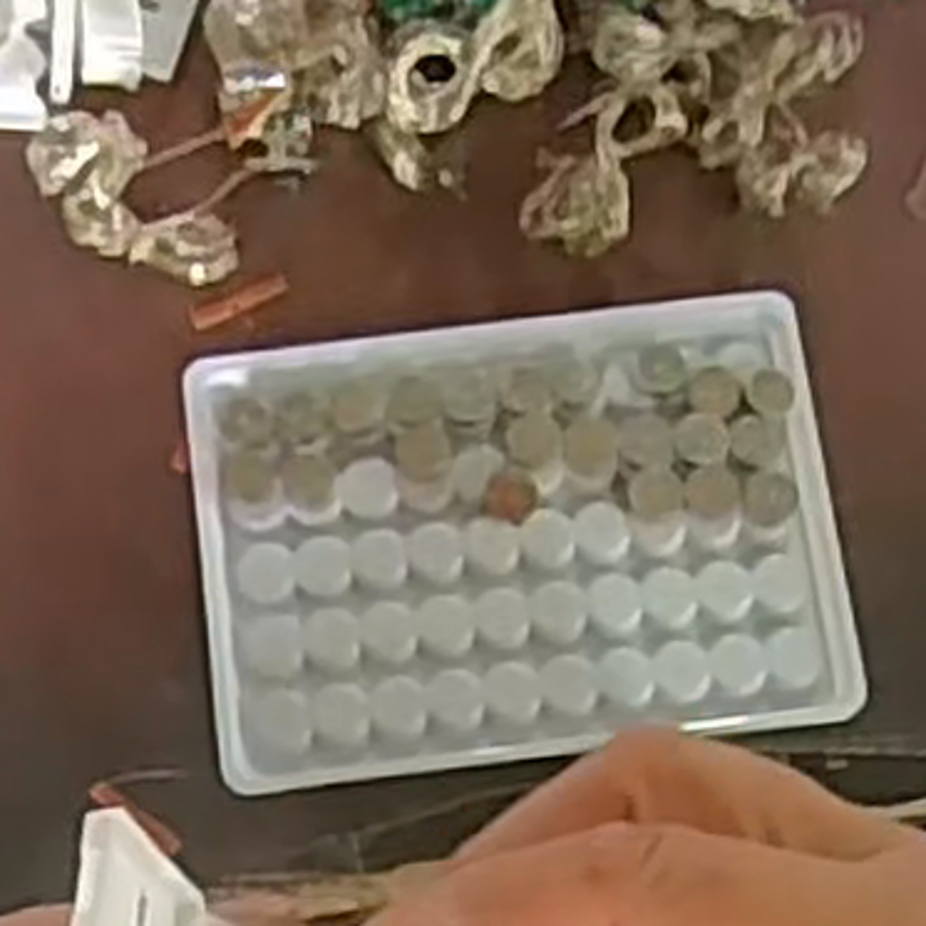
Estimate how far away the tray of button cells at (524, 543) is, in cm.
38.0
